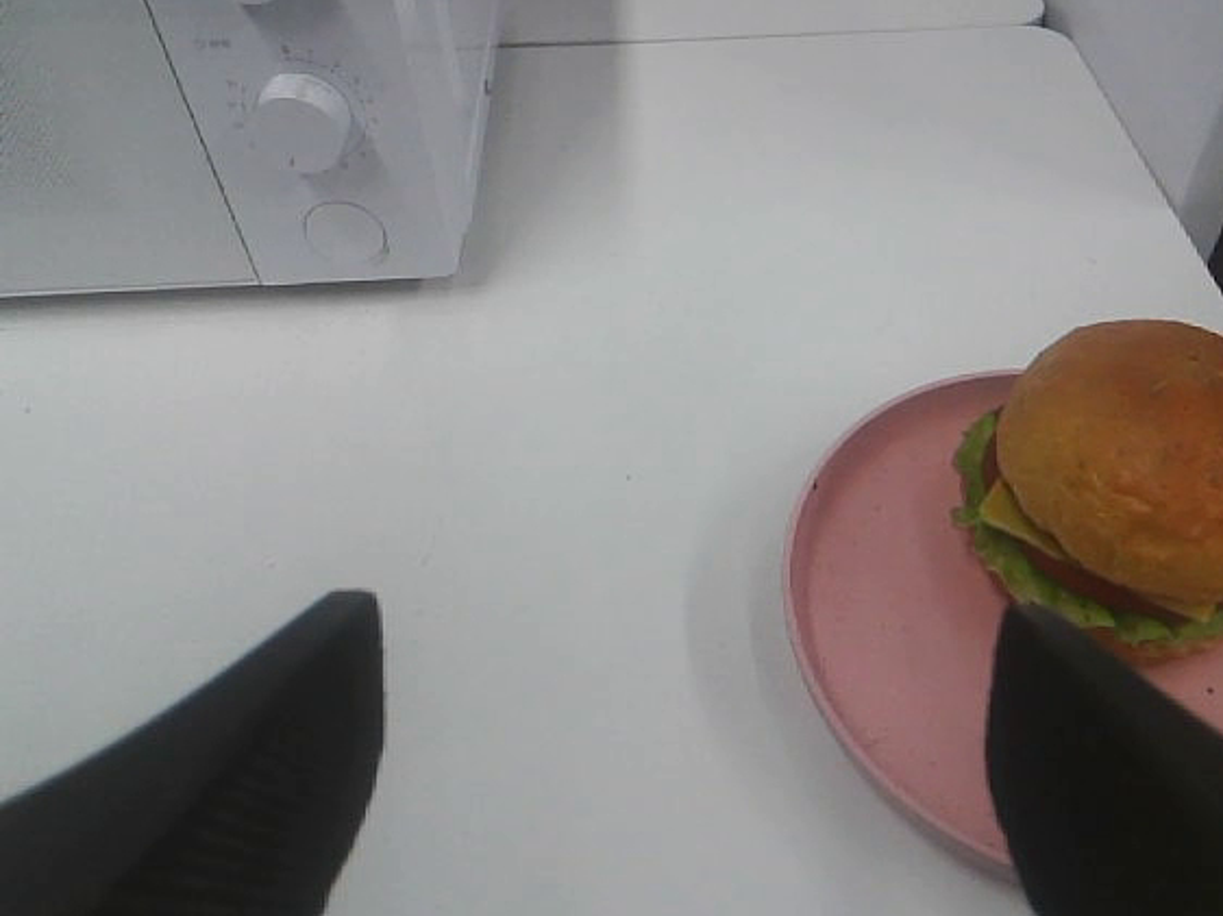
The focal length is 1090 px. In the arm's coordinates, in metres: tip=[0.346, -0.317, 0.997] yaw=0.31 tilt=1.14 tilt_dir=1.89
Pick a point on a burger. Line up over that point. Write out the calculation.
Burger: at (1147, 479)
Going straight down, the gripper lands: below the image
Error right in the image ≈ 0.141 m
Error up in the image ≈ 0.152 m
Image right, in the arm's axes = (cos(yaw), sin(yaw)) = (cos(0.31), sin(0.31)) = (0.952, 0.305)
Image up, in the arm's axes = (-sin(yaw), cos(yaw)) = (-0.305, 0.952)
Move = error right · image right + error up · image up = 0.141 · (0.952, 0.305) + 0.152 · (-0.305, 0.952) = (0.088, 0.188) m
Goal = tip + move = (0.346, -0.317) + (0.088, 0.188) = (0.434, -0.129) m
Length of the move = √(0.088² + 0.188²) = 0.208 m
Already lined up (within 0.02 m)? 0.208 ≥ 0.02, so no
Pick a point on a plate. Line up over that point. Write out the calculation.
Plate: at (871, 625)
Going straight down, the gripper lands: below the image
Error right in the image ≈ 0.067 m
Error up in the image ≈ 0.155 m
Image right, in the arm's axes = (cos(yaw), sin(yaw)) = (cos(0.31), sin(0.31)) = (0.952, 0.305)
Image up, in the arm's axes = (-sin(yaw), cos(yaw)) = (-0.305, 0.952)
Move = error right · image right + error up · image up = 0.067 · (0.952, 0.305) + 0.155 · (-0.305, 0.952) = (0.017, 0.168) m
Goal = tip + move = (0.346, -0.317) + (0.017, 0.168) = (0.363, -0.149) m
Length of the move = √(0.017² + 0.168²) = 0.169 m
Already lined up (within 0.02 m)? 0.169 ≥ 0.02, so no
